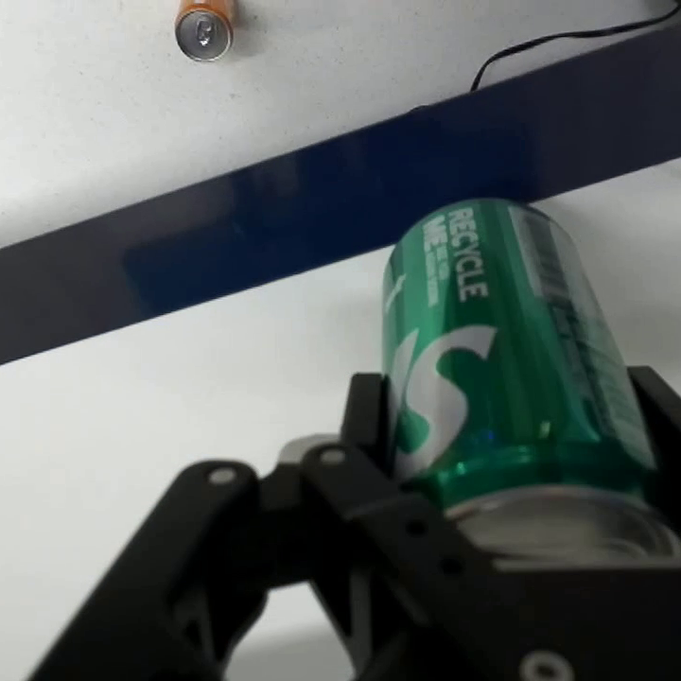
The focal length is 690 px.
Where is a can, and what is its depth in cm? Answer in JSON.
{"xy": [521, 443], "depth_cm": 11.9}
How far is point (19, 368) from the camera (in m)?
0.223
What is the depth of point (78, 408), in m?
0.236
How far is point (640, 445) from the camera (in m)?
0.126
